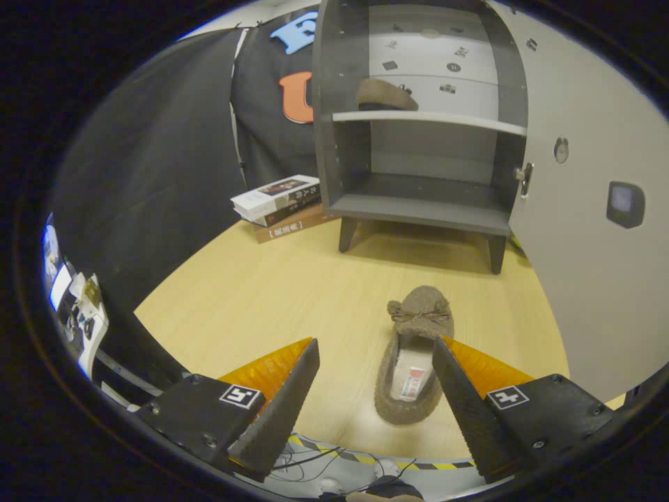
Give me the depth of the grey shoe cabinet at column 421, row 118. Don't guess: give skip if it isn't shown.
Answer:
Around 28.6 cm.
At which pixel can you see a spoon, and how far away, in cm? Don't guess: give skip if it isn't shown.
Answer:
skip
Next, the distance between the pale wood worktop at column 256, row 300 and the spot at column 401, row 116. Don't guess: give skip if it isn't shown.
Answer:
Around 45.1 cm.
Checking: how far is the spot at column 471, row 295 from my camera right now?
Answer:
Around 35.3 cm.
